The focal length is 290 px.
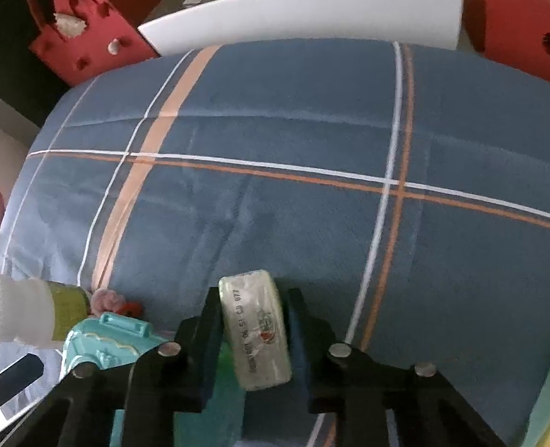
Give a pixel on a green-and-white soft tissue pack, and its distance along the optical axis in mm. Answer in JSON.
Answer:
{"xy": [257, 334], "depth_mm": 102}

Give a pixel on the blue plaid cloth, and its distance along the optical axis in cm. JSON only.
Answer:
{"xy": [292, 219], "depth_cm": 17.9}

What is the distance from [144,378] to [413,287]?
0.459 feet

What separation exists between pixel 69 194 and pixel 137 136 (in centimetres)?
10.8

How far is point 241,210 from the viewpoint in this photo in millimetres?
192

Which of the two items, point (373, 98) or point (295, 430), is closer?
point (295, 430)

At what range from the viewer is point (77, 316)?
177 mm

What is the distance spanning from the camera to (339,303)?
0.155 meters

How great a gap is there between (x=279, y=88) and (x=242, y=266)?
5.82 inches

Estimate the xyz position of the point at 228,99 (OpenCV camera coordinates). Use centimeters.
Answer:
(-3.9, -10.9, 23.1)

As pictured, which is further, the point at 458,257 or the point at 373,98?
the point at 373,98

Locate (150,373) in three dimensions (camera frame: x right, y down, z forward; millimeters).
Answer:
(-33, 41, 65)

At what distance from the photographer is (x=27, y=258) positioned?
0.840 ft

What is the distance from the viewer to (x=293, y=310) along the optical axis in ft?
0.337

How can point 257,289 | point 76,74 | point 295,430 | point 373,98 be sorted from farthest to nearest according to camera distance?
point 76,74 > point 373,98 > point 295,430 > point 257,289

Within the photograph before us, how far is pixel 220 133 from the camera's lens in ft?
0.721

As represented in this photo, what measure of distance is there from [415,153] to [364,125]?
41 mm

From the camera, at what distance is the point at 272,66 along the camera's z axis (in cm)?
23.2

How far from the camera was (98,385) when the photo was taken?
5.8cm
